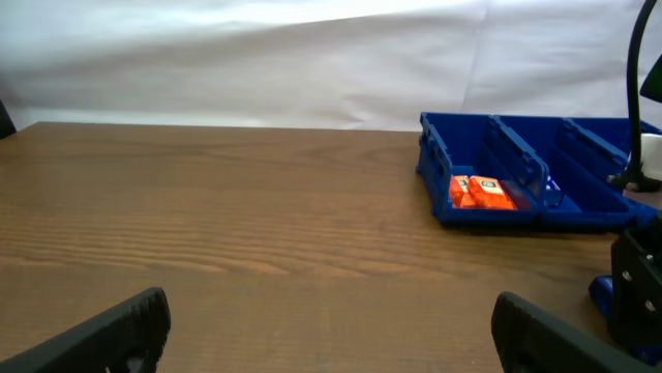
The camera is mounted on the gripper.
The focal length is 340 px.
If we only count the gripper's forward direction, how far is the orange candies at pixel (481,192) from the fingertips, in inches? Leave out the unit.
11.0
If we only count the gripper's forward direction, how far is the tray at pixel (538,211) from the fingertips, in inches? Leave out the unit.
9.6
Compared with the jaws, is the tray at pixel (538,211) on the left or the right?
right
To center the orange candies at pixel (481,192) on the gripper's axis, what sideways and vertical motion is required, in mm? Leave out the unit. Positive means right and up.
[162, -101]
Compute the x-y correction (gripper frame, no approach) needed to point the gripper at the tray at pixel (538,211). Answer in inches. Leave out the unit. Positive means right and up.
[8.2, -4.1]
